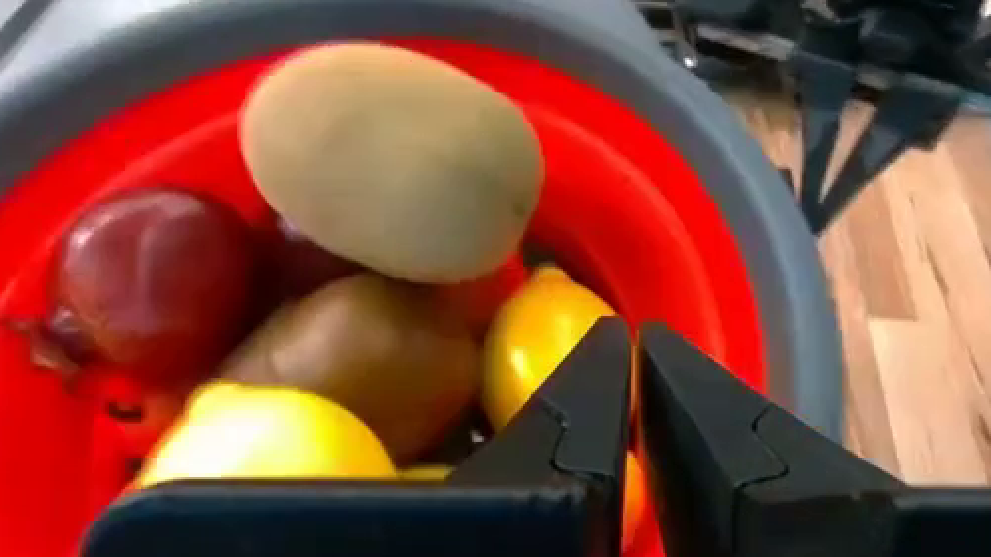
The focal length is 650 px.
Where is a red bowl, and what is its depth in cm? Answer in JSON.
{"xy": [34, 454], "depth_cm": 14.1}
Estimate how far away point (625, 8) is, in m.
0.184
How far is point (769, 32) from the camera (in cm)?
29.3
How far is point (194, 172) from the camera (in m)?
0.178
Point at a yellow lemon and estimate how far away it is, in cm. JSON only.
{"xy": [552, 313], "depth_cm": 17.1}
